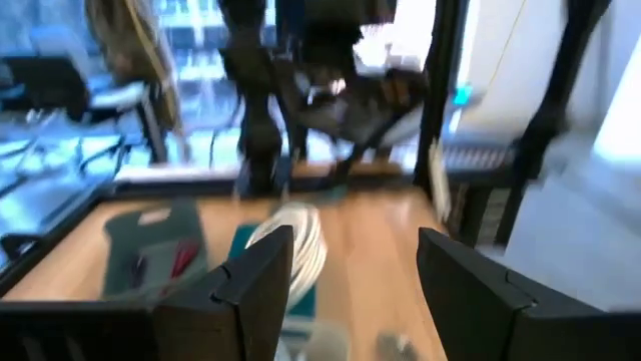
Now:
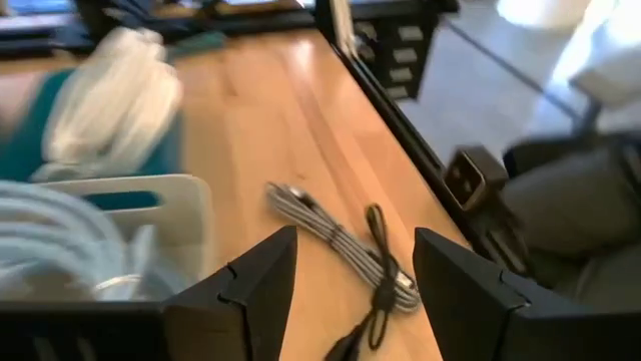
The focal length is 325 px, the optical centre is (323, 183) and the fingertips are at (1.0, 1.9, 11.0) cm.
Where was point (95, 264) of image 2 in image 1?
out of view
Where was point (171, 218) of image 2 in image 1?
[317, 355]
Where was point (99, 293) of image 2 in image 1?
out of view
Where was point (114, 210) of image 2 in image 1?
[286, 341]
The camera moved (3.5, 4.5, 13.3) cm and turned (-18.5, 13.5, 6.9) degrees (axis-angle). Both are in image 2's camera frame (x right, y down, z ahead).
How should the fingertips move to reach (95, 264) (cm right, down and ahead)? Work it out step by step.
In image 1: out of view, so can't triangulate
Depth ~ 19.3 cm
Right of the camera ~ -13.7 cm
Down from the camera ~ 4.8 cm
Offset = (right, down, depth) - fingertips = (-13.7, 4.8, 19.3) - (1.0, 1.9, 11.0) = (-14.7, 2.9, 8.3) cm
Is that point where the fingertips would close? no
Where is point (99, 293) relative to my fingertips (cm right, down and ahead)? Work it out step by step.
In image 1: out of view, so can't triangulate
Depth ~ 18.2 cm
Right of the camera ~ -12.7 cm
Down from the camera ~ 6.2 cm
Offset = (right, down, depth) - fingertips = (-12.7, 6.2, 18.2) - (1.0, 1.9, 11.0) = (-13.7, 4.3, 7.2) cm
Is that point where the fingertips would close? no
